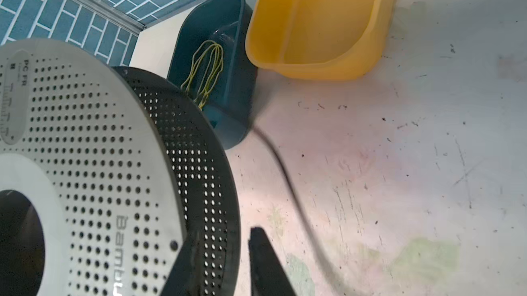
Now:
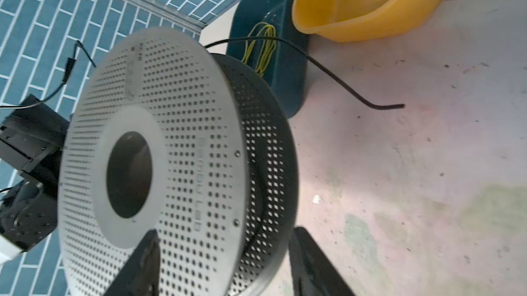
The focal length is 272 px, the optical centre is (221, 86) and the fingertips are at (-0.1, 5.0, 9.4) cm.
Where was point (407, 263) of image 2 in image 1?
out of view
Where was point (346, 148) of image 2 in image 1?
[289, 185]
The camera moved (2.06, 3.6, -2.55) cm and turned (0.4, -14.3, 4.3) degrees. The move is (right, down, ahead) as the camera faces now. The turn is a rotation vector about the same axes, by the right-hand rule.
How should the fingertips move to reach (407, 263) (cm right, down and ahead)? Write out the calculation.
Match in image 1: out of view, so can't triangulate
Depth ≈ 23.4 cm
Right of the camera ≈ 16.0 cm
Down from the camera ≈ 14.2 cm
Offset = (right, down, depth) - fingertips = (16.0, 14.2, 23.4) - (-0.1, 5.0, 9.4) = (16.1, 9.2, 14.0) cm
Would the fingertips close on that exact spot? no
